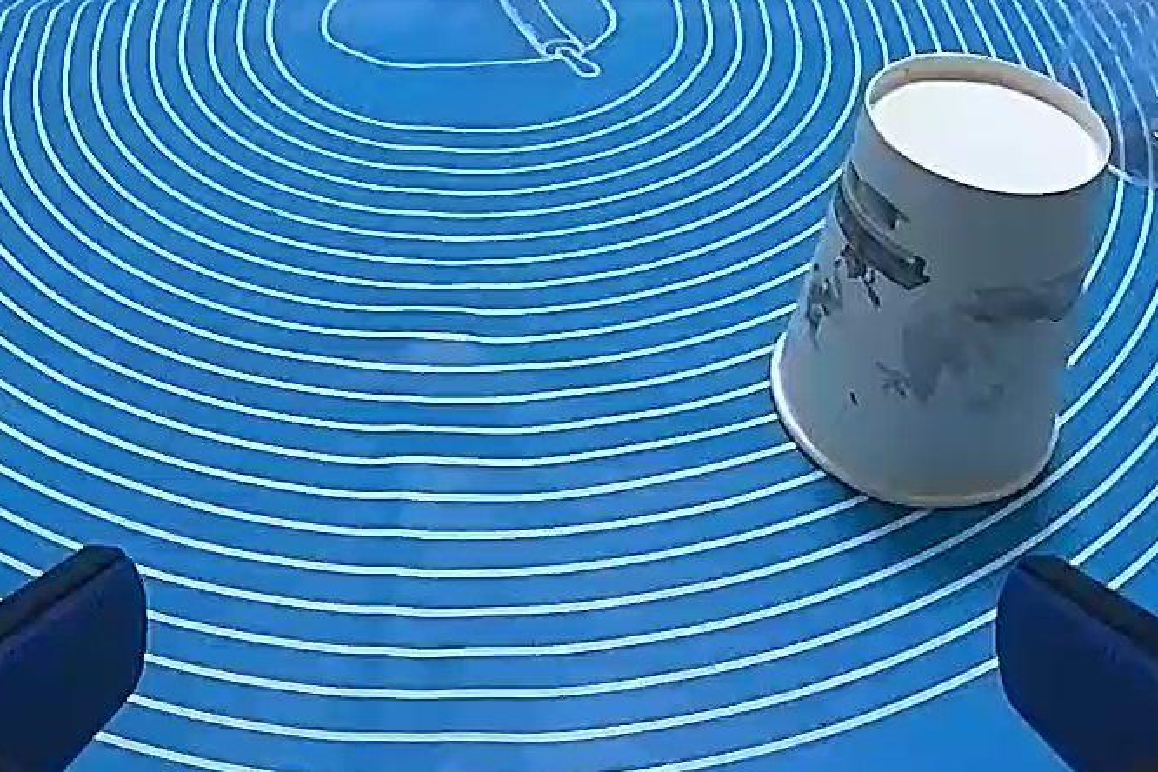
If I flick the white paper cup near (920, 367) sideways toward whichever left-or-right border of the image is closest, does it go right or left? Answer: Right
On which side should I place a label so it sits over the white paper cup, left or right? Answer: Right
